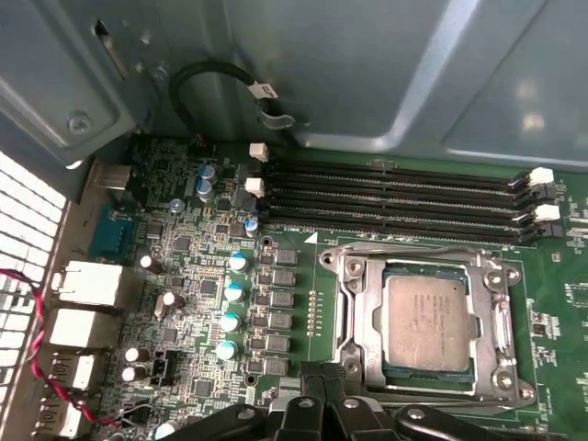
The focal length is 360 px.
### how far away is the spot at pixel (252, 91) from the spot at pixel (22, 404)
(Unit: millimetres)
157 mm

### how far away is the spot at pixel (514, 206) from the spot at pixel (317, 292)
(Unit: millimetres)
115 mm

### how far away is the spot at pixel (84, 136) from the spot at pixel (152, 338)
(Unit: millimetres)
95 mm

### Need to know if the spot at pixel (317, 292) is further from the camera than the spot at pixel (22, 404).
Yes

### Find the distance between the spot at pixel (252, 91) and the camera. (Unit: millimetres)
167 mm

